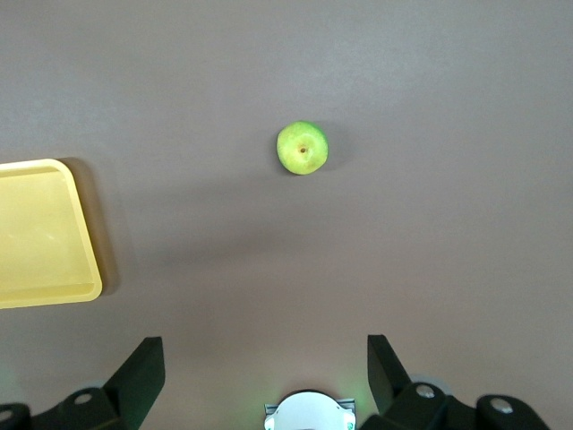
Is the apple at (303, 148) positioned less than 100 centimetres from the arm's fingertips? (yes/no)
yes

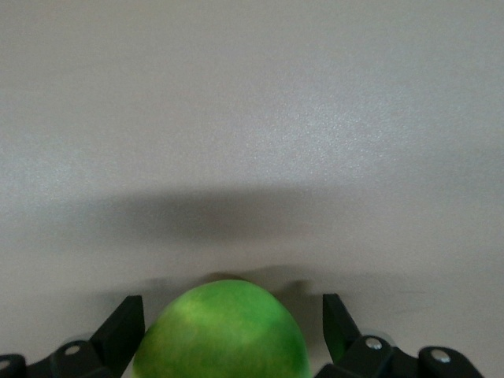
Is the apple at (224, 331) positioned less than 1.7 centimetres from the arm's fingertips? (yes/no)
no

